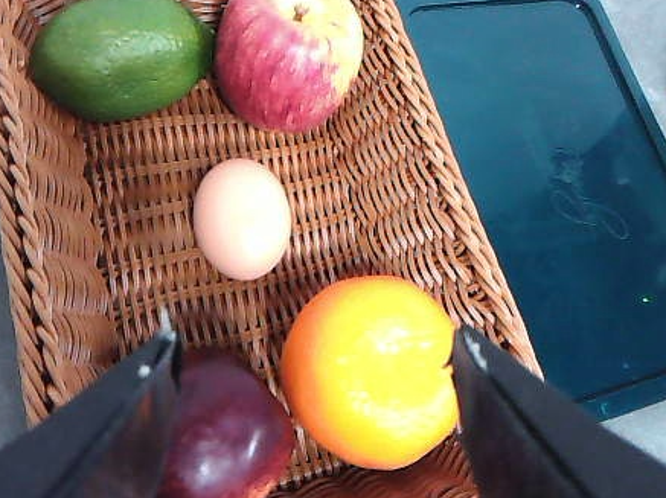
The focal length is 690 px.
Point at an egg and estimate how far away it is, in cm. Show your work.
Pixel: (244, 218)
Edges: (243, 159), (243, 280)
Apparent size = 280 − 159 = 121 px
Real size ≈ 5.7 cm
Distance from the camera = focal length × real size ÷ apparent size = 690 × 5.7 ÷ 121 = 32.5 cm
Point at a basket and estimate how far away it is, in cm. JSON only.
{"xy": [46, 232], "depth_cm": 27.1}
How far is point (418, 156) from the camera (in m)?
0.337
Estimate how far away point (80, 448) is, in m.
0.086
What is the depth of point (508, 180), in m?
0.409
